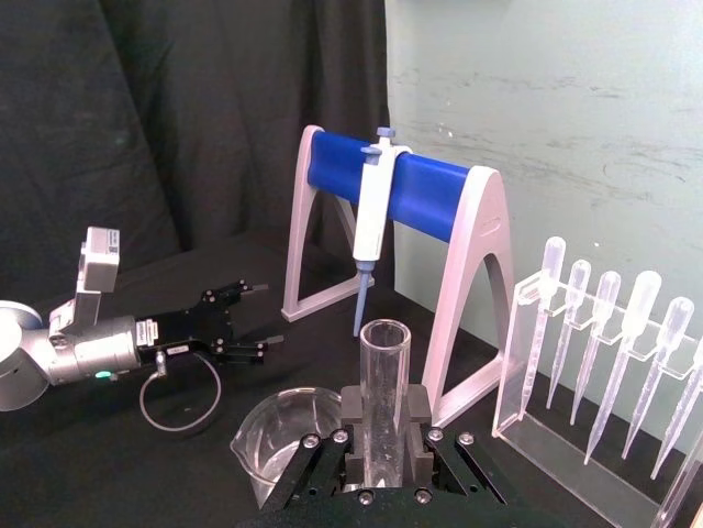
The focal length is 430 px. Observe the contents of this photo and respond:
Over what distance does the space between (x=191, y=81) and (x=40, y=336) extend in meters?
0.541

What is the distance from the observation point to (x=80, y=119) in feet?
2.248

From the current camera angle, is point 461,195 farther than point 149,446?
No

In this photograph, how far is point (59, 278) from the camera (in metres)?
0.777

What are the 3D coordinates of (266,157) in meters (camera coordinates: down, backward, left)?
(-0.223, -0.902, 0.176)

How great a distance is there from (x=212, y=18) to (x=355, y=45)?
0.269 metres

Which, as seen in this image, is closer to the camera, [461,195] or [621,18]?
[461,195]

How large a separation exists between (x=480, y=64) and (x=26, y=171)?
0.778m

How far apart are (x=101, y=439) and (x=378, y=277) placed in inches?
28.58

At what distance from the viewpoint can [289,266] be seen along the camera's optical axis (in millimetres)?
639

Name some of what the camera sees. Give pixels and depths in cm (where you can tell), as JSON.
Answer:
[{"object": "grey-legged blue bar stand", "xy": [428, 194], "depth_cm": 42.0}, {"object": "black-clothed table", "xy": [88, 462], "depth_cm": 46.1}, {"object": "wide clear glass beaker", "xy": [276, 446]}, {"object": "white-and-blue pipette", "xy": [371, 215], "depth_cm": 45.0}]

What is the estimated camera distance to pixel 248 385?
1.801 feet

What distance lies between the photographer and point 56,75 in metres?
0.645

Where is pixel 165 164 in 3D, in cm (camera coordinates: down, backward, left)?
(-18.9, -81.1, 34.9)

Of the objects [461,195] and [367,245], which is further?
[367,245]

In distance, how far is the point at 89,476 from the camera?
1.462ft

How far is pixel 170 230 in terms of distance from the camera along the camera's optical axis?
85.3 centimetres

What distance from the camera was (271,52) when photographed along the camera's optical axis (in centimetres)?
81.3
